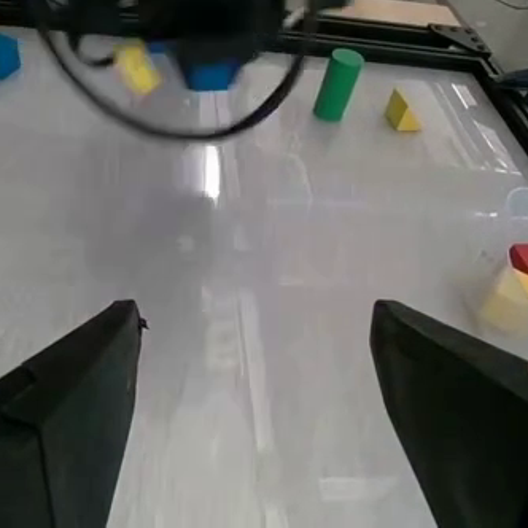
Does the green cylinder @ (345, 66) lie within pixel columns width / 2 to width?
Options: no | yes
yes
Which side should I shove the green cylinder @ (345, 66) from, right or left, so it slides out of the frame across the closer side edge?
Options: right | left
left
